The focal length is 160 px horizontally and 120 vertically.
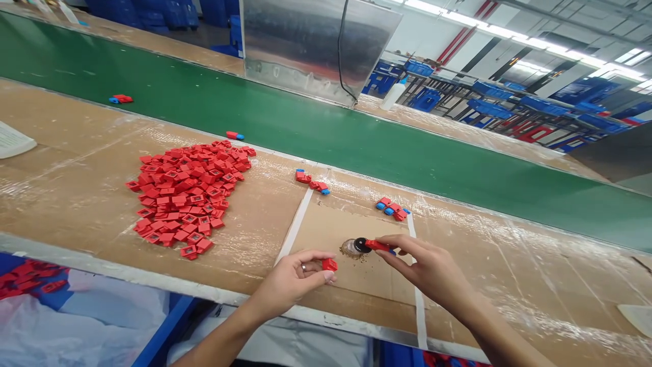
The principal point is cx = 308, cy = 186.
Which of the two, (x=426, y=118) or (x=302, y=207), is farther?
(x=426, y=118)

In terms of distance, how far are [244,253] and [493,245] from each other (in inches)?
24.32

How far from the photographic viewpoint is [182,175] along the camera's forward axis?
1.020 feet

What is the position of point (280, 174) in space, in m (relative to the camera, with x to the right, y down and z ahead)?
(-0.071, -0.042, 0.420)

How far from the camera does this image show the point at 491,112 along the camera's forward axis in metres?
2.727

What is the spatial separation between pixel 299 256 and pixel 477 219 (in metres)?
0.567

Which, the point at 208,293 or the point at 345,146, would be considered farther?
the point at 345,146

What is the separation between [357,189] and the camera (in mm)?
446

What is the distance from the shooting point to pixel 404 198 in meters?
0.468

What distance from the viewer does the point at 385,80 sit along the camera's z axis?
12.250 feet

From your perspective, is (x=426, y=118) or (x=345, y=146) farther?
(x=426, y=118)

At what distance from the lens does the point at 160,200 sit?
0.279 m

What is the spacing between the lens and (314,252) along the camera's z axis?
258 mm

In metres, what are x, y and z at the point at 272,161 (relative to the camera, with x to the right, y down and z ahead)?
(-0.098, -0.090, 0.449)

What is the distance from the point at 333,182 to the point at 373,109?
0.815 meters

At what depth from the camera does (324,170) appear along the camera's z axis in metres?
0.472

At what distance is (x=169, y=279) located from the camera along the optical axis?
241 millimetres

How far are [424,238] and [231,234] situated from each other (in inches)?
17.06

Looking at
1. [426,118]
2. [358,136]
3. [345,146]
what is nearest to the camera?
[345,146]

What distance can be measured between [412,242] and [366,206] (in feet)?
0.604

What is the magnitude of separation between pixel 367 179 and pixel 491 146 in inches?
41.53

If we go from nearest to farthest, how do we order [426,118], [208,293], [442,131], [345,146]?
[208,293], [345,146], [442,131], [426,118]

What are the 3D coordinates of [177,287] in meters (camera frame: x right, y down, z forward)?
(-0.190, 0.196, 0.237)
